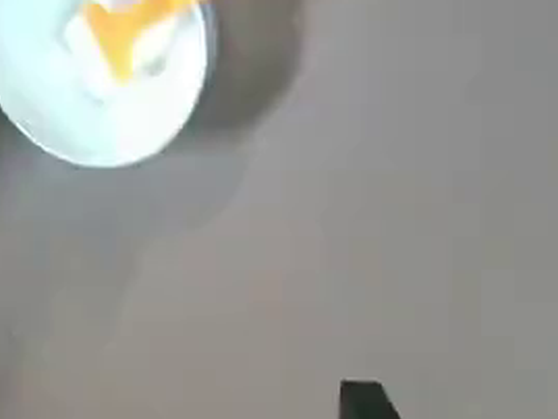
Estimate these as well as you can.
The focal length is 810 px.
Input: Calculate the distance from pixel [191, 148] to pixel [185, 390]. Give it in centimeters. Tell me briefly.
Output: ~13.6 cm
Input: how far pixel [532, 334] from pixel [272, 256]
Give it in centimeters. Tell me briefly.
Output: Just about 12.0 cm.
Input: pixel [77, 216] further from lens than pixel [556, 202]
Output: yes
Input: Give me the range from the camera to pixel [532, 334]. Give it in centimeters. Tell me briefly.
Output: 38.2 cm, roughly.
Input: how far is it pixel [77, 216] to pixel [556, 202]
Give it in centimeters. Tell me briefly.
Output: Roughly 23.8 cm in a straight line.
